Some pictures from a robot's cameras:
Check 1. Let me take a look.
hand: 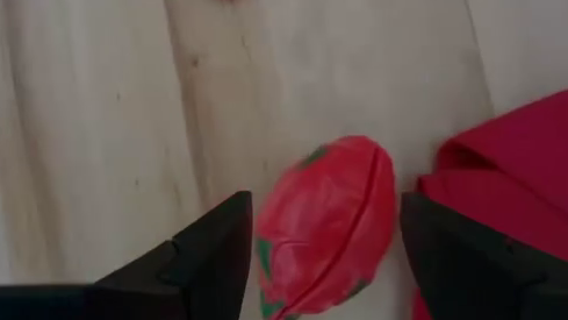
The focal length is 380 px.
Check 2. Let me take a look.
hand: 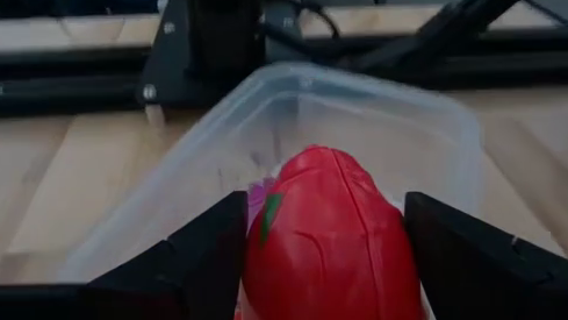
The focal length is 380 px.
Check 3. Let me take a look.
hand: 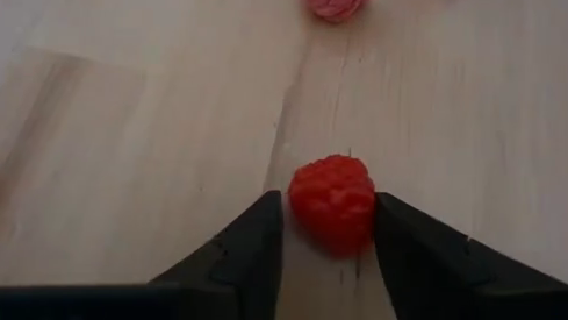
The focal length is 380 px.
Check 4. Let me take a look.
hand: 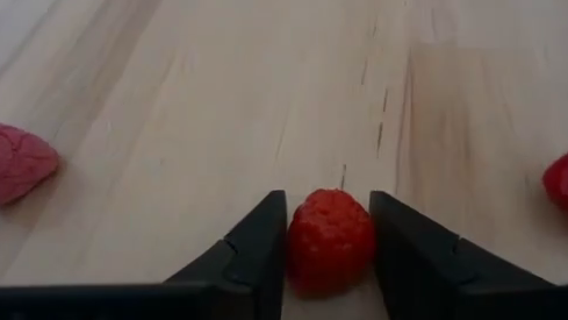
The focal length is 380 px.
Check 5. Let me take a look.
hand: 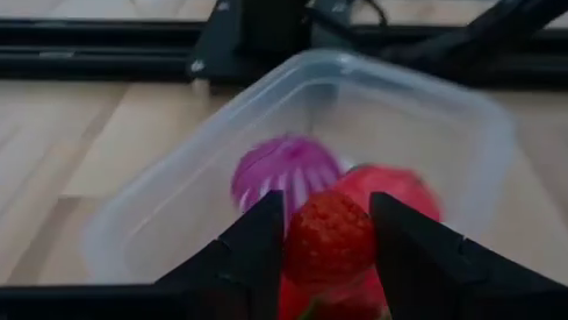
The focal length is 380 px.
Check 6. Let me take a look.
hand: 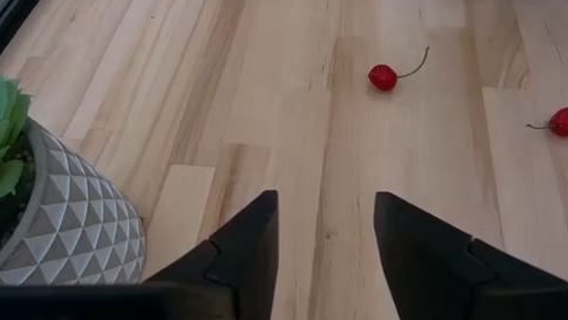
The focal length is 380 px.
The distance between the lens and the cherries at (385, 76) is 34 cm.
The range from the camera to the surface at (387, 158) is 32 cm.
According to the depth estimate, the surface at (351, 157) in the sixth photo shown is 32 cm from the camera.
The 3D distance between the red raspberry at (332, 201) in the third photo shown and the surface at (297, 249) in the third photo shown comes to 2 cm.
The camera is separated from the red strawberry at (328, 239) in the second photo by 9 cm.
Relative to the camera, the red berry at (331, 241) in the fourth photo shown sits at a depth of 9 cm.
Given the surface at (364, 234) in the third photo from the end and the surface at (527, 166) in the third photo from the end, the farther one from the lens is the surface at (527, 166) in the third photo from the end.
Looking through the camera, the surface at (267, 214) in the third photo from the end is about 9 cm away.
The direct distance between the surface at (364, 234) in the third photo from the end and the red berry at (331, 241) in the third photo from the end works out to 1 cm.
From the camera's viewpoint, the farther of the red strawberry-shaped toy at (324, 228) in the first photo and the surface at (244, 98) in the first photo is the surface at (244, 98) in the first photo.
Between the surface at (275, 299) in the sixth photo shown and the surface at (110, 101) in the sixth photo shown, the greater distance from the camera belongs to the surface at (110, 101) in the sixth photo shown.
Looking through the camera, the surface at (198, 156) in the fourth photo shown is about 13 cm away.
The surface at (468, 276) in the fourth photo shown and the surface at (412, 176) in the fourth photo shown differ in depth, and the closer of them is the surface at (468, 276) in the fourth photo shown.
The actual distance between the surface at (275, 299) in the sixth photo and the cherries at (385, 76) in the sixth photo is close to 21 cm.
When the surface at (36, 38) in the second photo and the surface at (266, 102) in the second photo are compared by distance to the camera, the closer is the surface at (266, 102) in the second photo.
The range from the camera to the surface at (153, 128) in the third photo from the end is 13 cm.
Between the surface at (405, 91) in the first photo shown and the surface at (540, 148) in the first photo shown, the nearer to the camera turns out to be the surface at (540, 148) in the first photo shown.
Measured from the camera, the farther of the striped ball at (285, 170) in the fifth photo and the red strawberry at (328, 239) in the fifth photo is the striped ball.
